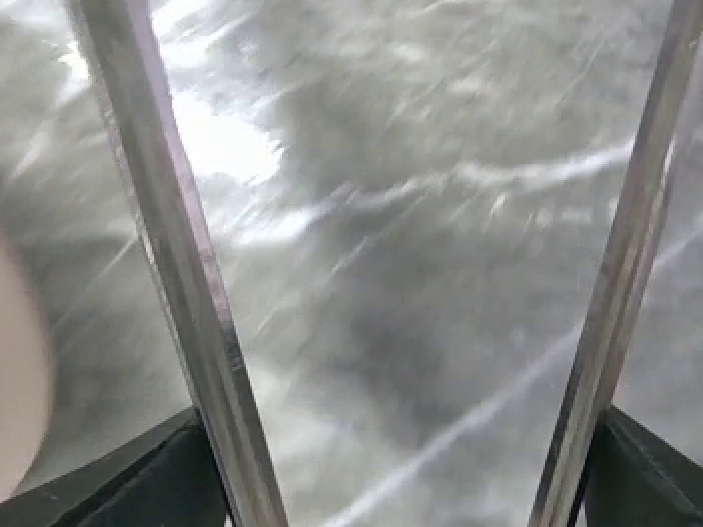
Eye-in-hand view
The distance between the camera and the point at (70, 460) comes out to 19.6cm.
In this photo, of the point at (116, 520) and the point at (180, 372), the more distant one is the point at (180, 372).
The point at (44, 472) sits 19.9cm from the camera.
